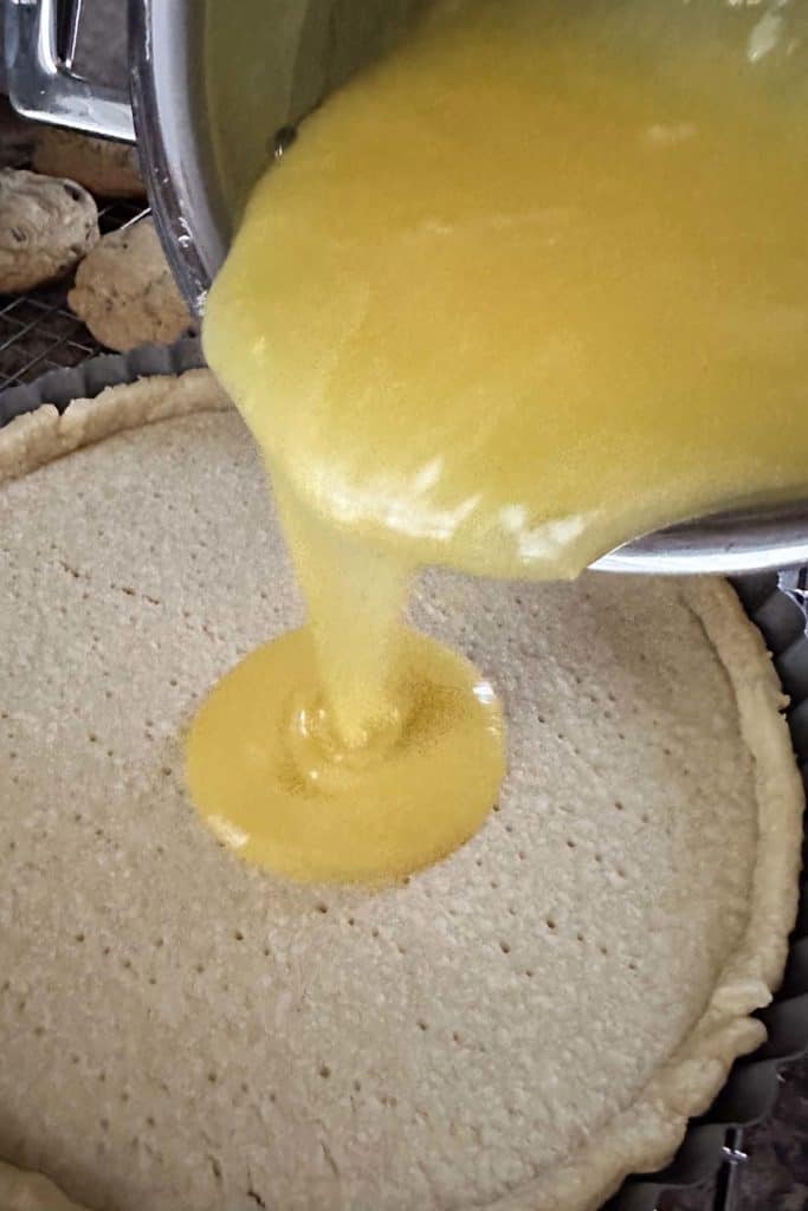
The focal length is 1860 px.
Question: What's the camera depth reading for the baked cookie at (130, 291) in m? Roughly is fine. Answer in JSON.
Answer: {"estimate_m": 0.68}

